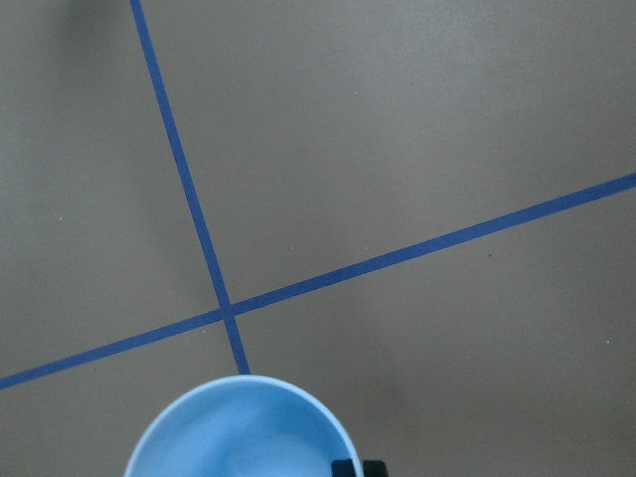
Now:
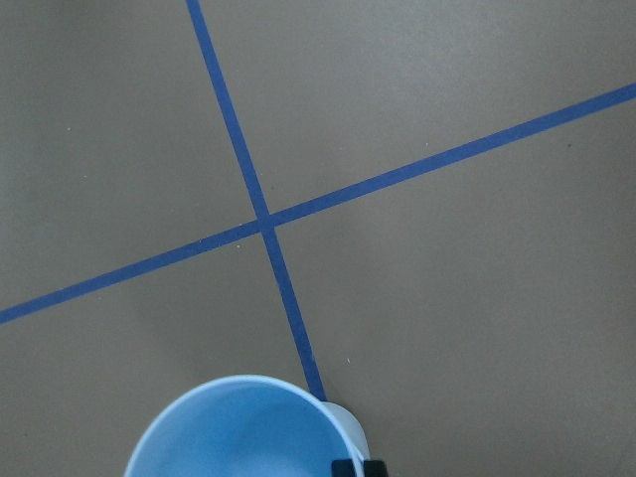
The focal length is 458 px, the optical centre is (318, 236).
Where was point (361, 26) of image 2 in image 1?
[311, 135]
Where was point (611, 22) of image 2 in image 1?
[534, 140]
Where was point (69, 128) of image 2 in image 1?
[61, 218]
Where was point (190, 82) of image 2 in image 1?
[163, 181]
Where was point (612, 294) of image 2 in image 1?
[520, 390]
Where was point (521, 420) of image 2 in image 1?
out of view
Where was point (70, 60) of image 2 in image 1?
[60, 155]
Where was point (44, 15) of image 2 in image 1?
[37, 112]
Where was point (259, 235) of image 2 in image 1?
[221, 322]
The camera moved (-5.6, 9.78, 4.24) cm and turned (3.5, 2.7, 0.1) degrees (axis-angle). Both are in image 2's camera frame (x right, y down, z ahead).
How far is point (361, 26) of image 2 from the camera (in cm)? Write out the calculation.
Same point in image 1: (311, 135)
Lens distortion: small
Corrected for the turn = (311, 135) rotated by (-3.5, -2.7, -0.1) degrees = (289, 164)
Disparity in y = 164 - 26 = 138 px
Pixels from centre = 164 - 236 = -72 px
Depth = (focal length × move down - pixels from centre × move ahead) / disparity = (458 × 9.78 - (-72) × 4.24) / 138 = (4479.24 - (-305.28)) / 138 = 4784.52 / 138 = 34.7 cm
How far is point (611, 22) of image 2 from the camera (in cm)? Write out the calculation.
Same point in image 1: (534, 140)
Lens distortion: small
Corrected for the turn = (534, 140) rotated by (-3.5, -2.7, -0.1) degrees = (506, 170)
Disparity in y = 170 - 22 = 148 px
Pixels from centre = 170 - 236 = -66 px
Depth = (focal length × move down - pixels from centre × move ahead) / disparity = (458 × 9.78 - (-66) × 4.24) / 148 = (4479.24 - (-279.84)) / 148 = 4759.08 / 148 = 32.2 cm
